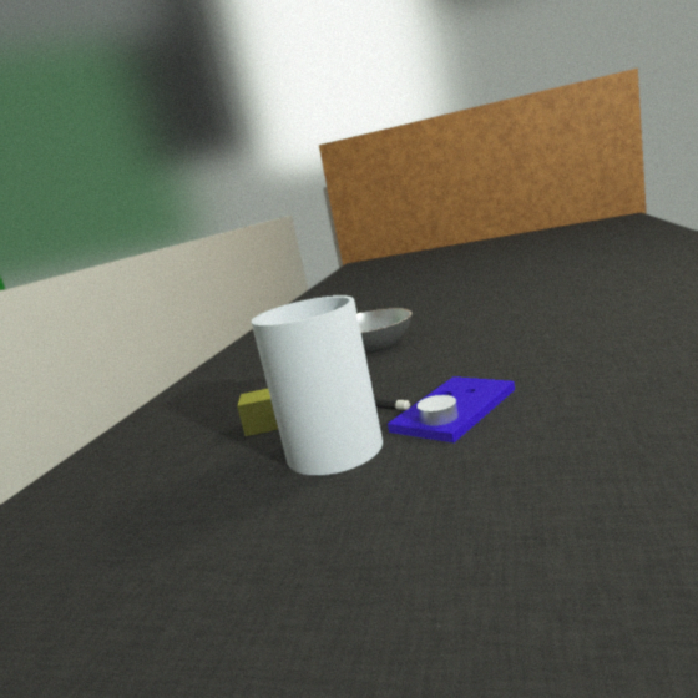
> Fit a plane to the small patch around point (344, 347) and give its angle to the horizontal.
Roughly 90 deg
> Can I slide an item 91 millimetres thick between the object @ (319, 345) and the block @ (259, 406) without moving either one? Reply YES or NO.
NO
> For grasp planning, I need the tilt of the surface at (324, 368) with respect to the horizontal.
Roughly 90 deg
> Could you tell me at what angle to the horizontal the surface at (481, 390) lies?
Roughly 0 deg
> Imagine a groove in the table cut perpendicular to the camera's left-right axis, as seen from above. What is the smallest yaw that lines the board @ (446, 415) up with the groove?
Roughly 44 deg
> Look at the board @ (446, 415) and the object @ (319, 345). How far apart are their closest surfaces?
Roughly 8 millimetres
